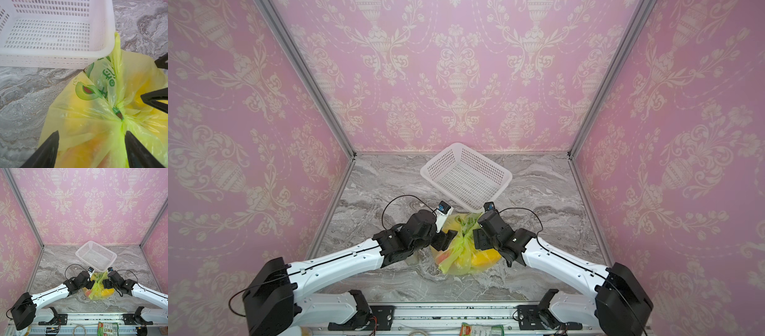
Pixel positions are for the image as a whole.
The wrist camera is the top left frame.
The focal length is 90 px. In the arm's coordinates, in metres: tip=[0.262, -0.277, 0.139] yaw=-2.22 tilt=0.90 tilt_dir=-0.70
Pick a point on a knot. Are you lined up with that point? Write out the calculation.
Knot: at (120, 116)
Spot straight below the gripper: (89, 135)
Error right in the image ≈ 0.047 m
Error up in the image ≈ 0.023 m
Image right, in the arm's axes = (cos(yaw), sin(yaw)) = (cos(-2.22), sin(-2.22)) = (-0.605, -0.797)
Image up, in the arm's axes = (-sin(yaw), cos(yaw)) = (0.797, -0.605)
Move = error right × image right + error up × image up = 0.047 × (-0.605, -0.797) + 0.023 × (0.797, -0.605) = (-0.010, -0.051) m
Target = tip + move = (0.262, -0.277) + (-0.010, -0.051) = (0.252, -0.328) m
Distance to move = √((-0.010)² + (-0.051)²) = 0.052 m
Lined up (within 0.02 m)? 0.052 ≥ 0.02, so no
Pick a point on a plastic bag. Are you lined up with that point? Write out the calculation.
Plastic bag: at (82, 116)
Spot straight below the gripper: (89, 135)
Error right in the image ≈ -0.010 m
Error up in the image ≈ 0.021 m
Image right, in the arm's axes = (cos(yaw), sin(yaw)) = (cos(-2.22), sin(-2.22)) = (-0.605, -0.797)
Image up, in the arm's axes = (-sin(yaw), cos(yaw)) = (0.797, -0.605)
Move = error right × image right + error up × image up = -0.010 × (-0.605, -0.797) + 0.021 × (0.797, -0.605) = (0.023, -0.005) m
Target = tip + move = (0.262, -0.277) + (0.023, -0.005) = (0.285, -0.282) m
Distance to move = √(0.023² + (-0.005)²) = 0.024 m
Lined up (within 0.02 m)? 0.024 ≥ 0.02, so no
